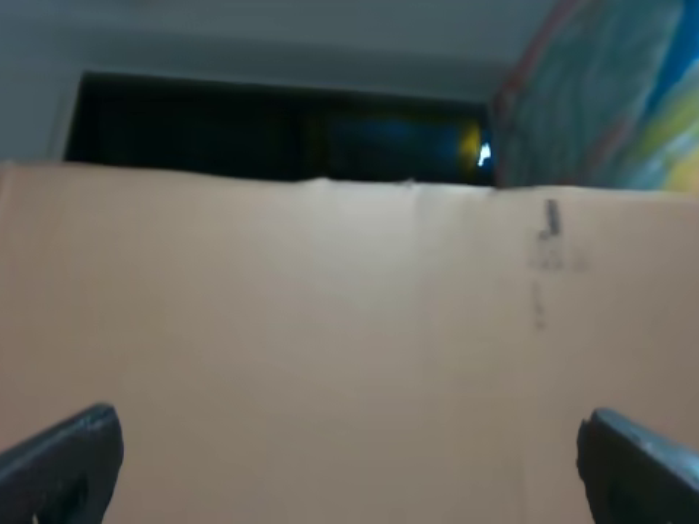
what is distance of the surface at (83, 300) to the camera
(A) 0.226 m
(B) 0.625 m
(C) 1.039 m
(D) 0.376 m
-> B
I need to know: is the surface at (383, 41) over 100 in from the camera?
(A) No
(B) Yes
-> A
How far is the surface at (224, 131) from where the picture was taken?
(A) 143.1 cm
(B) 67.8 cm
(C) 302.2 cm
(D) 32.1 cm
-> A
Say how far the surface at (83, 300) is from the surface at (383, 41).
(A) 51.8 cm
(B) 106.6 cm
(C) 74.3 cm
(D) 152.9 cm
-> B
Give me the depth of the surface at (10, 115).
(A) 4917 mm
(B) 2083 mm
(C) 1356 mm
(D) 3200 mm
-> C
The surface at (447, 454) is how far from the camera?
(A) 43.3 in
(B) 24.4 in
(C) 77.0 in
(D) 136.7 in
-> B
